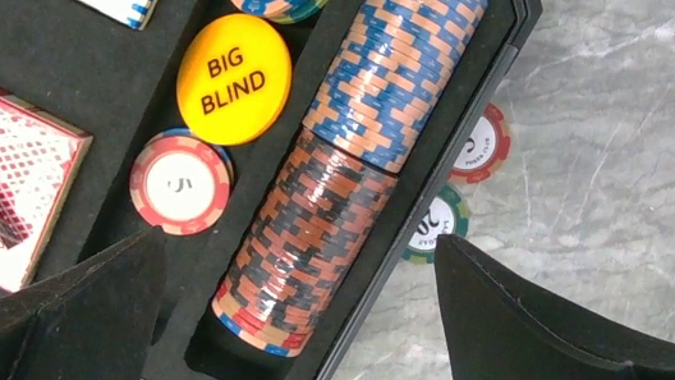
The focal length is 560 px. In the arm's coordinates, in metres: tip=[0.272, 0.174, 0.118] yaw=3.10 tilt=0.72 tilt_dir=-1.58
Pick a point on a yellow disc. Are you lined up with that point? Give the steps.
Yellow disc: pixel (235, 64)
Spot straight below the gripper: (307, 210)
Error right in the picture ≈ -0.027 m
Error up in the picture ≈ 0.050 m
Picture right, in the arm's axes = (cos(yaw), sin(yaw)) = (cos(3.10), sin(3.10)) = (-0.999, 0.042)
Picture up, in the arm's axes = (-sin(yaw), cos(yaw)) = (-0.042, -0.999)
Move = error right * picture right + error up * picture up = -0.027 * (-0.999, 0.042) + 0.050 * (-0.042, -0.999) = (0.025, -0.051) m
Target = tip + move = (0.272, 0.174) + (0.025, -0.051) = (0.297, 0.123) m
Length of the move = sqrt(0.025^2 + (-0.051)^2) = 0.057 m
Lined up (within 0.02 m)? 0.057 >= 0.02, so no
